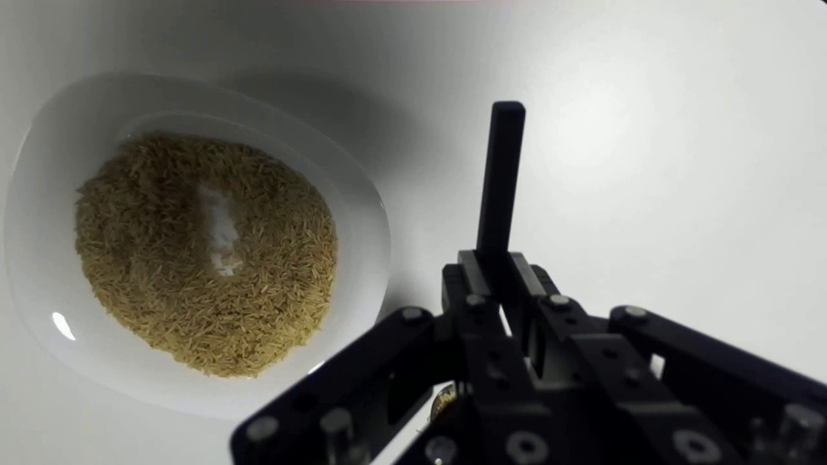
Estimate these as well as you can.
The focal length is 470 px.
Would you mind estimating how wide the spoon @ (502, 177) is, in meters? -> About 0.011 meters
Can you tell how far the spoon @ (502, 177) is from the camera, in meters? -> About 0.158 meters
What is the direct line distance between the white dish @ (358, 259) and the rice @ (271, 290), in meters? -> About 0.063 meters
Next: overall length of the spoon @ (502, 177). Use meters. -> About 0.054 meters
